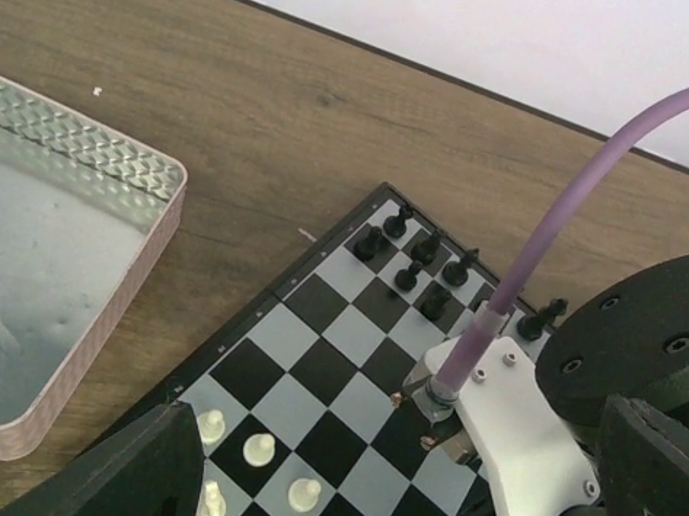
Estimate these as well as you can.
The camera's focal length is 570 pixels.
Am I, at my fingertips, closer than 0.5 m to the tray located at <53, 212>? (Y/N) Y
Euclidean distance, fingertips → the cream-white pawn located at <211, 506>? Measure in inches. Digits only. 8.8
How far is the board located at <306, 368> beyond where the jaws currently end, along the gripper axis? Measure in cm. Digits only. 20.0
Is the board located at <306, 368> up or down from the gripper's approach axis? down
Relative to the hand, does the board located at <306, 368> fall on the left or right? left
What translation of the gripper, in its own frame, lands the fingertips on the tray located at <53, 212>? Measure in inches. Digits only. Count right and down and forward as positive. -8.2, 2.5, 9.5
